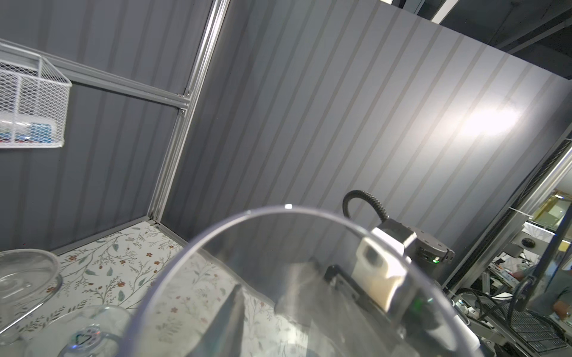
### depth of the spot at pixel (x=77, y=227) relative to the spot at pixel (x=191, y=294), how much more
Approximately 49.9 cm

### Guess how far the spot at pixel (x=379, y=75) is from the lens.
Approximately 56.9 cm

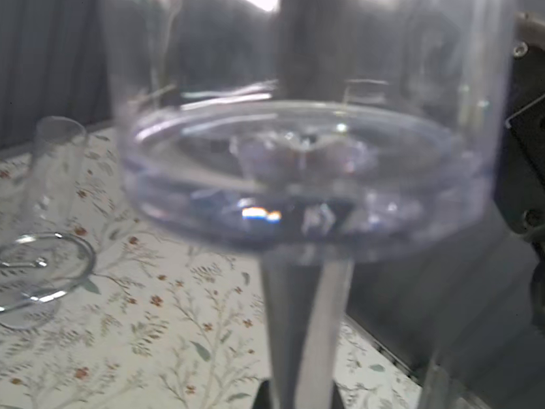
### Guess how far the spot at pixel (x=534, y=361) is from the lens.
Approximately 69.1 cm

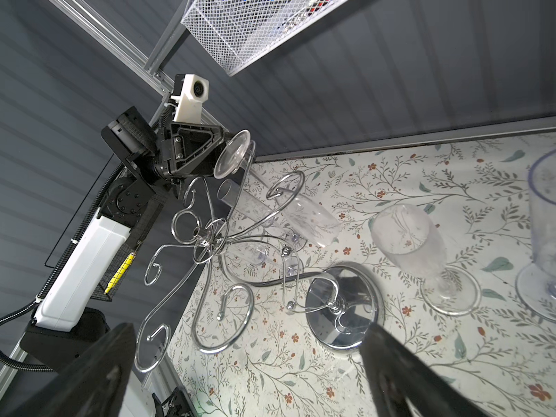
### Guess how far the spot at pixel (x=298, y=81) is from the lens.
Approximately 53.8 cm

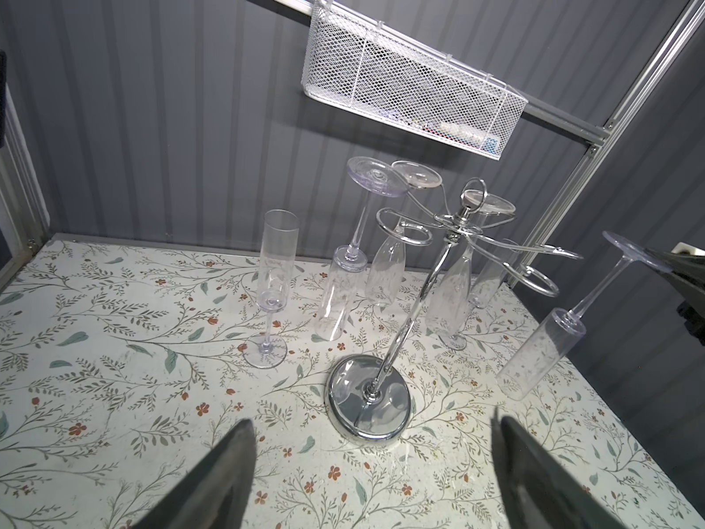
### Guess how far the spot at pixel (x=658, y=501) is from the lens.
Approximately 48.5 cm

